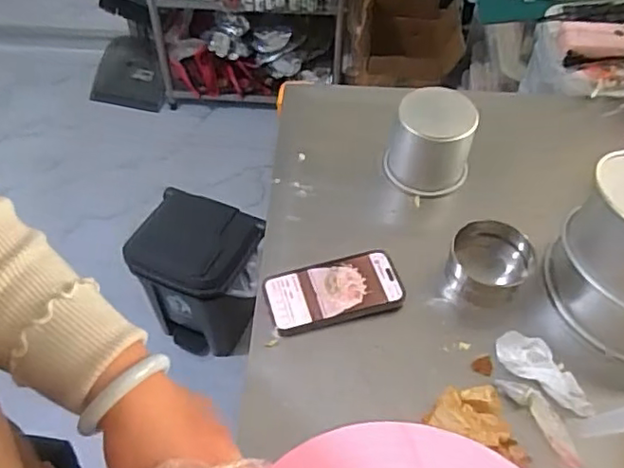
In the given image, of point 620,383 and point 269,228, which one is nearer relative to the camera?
point 620,383

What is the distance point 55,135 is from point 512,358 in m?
1.71

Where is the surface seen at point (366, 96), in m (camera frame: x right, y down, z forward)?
(0.085, -0.220, 0.976)

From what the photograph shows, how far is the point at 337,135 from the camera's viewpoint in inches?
43.09

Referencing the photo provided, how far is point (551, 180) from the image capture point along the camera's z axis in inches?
44.75

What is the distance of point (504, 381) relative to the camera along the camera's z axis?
0.66m

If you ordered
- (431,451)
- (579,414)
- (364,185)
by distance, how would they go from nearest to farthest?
(431,451) → (579,414) → (364,185)

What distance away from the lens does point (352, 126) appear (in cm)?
107.5

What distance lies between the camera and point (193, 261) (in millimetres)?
1217

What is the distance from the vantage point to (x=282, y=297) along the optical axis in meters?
0.71

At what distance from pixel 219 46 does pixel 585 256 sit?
129.6cm

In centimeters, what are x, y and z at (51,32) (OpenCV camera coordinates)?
(-90.8, -70.1, 207.3)

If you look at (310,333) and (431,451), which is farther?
(310,333)

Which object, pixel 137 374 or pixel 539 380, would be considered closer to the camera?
pixel 137 374

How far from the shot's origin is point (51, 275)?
0.43 meters

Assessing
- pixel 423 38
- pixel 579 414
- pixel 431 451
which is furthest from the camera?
pixel 423 38

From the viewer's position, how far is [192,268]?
1204 millimetres

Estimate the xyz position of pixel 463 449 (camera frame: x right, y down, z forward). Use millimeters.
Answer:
(121, 174, 499)

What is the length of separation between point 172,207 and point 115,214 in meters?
0.60

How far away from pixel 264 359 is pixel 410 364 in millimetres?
160

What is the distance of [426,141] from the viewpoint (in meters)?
0.76

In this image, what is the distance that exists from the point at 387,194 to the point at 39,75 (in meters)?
1.46

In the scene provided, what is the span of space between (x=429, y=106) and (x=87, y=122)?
4.773 ft
